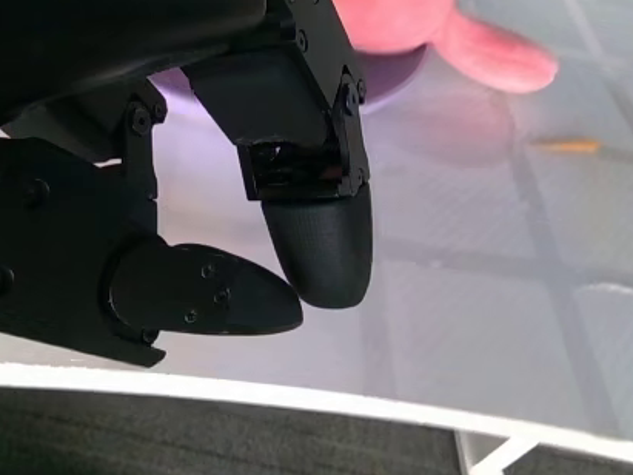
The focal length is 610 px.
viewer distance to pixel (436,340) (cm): 24.5
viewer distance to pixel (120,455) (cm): 85.5
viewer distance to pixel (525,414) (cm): 23.5
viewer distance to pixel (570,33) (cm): 42.9
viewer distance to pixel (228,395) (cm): 21.7
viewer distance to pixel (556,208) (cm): 31.0
